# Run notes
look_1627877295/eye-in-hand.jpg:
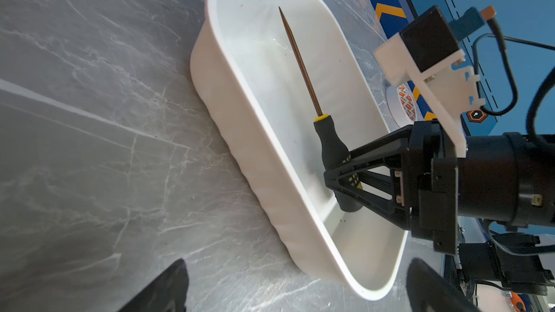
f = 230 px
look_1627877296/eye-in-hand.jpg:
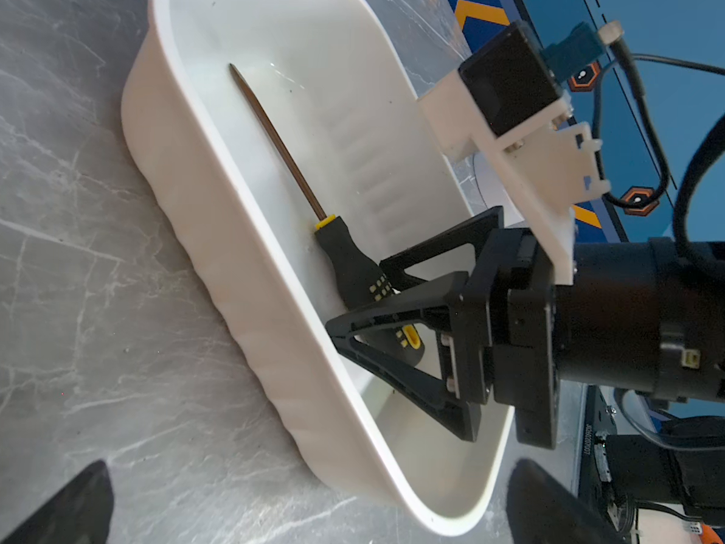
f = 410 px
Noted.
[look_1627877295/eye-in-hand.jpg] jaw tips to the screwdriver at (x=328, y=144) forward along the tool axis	13.5 centimetres
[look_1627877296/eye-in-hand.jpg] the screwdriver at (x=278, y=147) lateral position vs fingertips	Left: 2.0 centimetres
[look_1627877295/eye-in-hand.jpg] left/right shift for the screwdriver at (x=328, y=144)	Right: 2.8 centimetres
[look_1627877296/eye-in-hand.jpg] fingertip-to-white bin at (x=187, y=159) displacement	Left: 4.5 centimetres; up: 4.9 centimetres; forward: 8.5 centimetres
